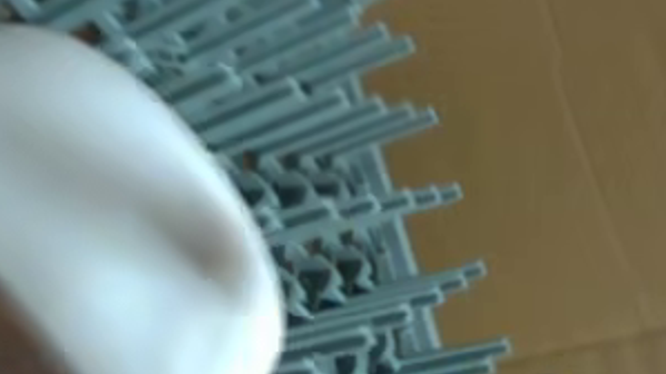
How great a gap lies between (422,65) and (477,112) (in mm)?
61

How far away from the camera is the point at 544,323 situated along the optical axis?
58.2 centimetres

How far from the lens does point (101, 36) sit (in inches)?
13.23

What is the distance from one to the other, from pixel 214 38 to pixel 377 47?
13.8cm

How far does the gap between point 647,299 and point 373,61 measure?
0.269 m

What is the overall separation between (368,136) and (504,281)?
0.584 feet

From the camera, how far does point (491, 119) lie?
23.33 inches

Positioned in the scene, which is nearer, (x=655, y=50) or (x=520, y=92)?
(x=655, y=50)

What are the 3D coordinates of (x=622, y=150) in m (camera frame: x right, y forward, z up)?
(0.214, 0.556, 0.028)

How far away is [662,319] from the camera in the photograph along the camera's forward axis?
55.0 cm

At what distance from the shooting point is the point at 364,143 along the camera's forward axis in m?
0.512

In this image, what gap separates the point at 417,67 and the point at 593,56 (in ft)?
0.446

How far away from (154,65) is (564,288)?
370mm

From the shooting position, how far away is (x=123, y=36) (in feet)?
1.110

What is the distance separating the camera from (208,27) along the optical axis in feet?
1.326

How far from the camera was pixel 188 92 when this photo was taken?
1.226ft

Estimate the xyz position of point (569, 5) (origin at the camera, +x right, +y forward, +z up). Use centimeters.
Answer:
(17.9, 56.8, 13.9)

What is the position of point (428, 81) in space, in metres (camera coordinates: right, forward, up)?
(0.078, 0.611, 0.088)

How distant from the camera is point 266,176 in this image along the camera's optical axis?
0.420m
